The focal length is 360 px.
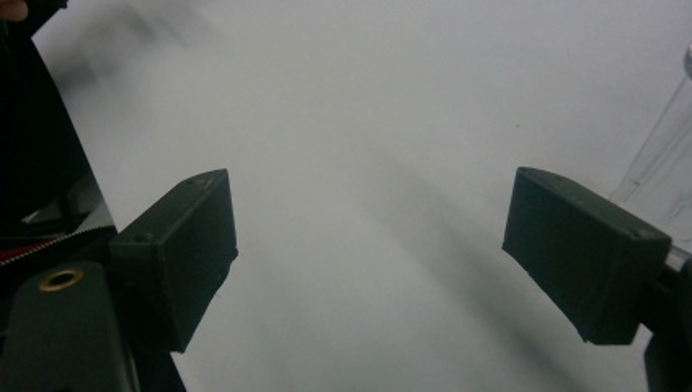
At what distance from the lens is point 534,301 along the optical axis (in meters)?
0.12

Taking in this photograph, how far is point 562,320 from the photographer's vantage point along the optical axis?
0.379ft

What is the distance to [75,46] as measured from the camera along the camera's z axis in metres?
0.39

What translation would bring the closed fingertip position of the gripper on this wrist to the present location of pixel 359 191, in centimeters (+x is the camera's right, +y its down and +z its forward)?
(-0.2, -1.1, 5.5)

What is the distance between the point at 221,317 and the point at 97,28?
0.40m

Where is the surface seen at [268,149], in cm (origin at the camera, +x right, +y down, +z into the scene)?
(-4.4, -2.7, 20.4)

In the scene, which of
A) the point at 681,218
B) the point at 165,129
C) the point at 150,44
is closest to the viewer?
the point at 681,218

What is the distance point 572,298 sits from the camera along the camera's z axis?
0.08 metres

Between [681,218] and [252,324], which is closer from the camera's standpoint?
[681,218]

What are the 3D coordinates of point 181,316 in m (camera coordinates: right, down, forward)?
(-0.033, 0.024, 0.072)

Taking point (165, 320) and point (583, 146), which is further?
point (583, 146)

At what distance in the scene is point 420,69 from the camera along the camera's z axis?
184 mm

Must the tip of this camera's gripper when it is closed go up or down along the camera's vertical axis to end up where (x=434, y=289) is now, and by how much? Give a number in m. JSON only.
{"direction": "down", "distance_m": 0.027}

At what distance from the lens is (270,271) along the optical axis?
0.17 m

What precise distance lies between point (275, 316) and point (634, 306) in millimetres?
129

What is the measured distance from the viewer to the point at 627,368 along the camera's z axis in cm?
10.5

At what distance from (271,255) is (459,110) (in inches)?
4.44

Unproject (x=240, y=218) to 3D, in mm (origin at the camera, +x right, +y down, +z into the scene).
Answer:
(-56, 11, 190)

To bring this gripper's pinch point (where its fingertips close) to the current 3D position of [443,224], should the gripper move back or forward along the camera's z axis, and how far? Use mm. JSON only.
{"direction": "forward", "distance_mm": 33}

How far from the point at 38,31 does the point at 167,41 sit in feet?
0.98

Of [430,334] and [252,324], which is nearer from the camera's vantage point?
[430,334]

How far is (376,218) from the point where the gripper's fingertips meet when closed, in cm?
4.6

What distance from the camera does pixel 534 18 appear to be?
17.0 cm

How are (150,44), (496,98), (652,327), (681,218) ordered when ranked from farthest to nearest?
(150,44)
(496,98)
(681,218)
(652,327)

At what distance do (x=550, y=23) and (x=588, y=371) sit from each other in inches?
5.85

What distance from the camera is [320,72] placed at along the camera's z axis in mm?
213
